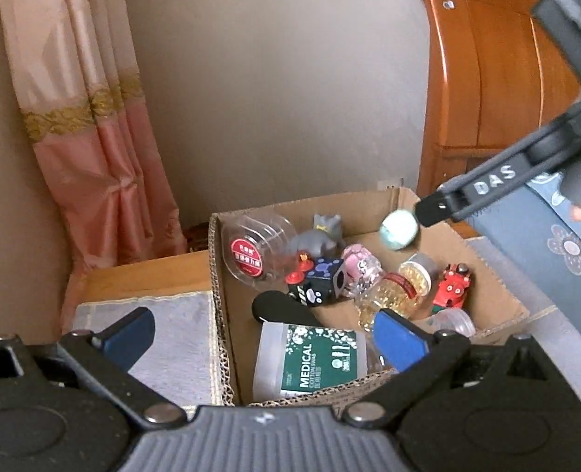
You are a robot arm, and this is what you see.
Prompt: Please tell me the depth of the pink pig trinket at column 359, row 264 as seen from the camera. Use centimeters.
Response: approximately 35.9 cm

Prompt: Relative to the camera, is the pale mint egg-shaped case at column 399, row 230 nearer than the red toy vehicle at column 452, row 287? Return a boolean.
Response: false

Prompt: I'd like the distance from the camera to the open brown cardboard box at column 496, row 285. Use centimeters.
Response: approximately 27.8 cm

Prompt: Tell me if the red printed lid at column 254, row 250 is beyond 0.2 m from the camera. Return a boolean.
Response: true

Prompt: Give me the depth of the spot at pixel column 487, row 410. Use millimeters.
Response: approximately 56 mm

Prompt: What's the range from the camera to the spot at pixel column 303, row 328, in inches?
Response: approximately 10.5 in

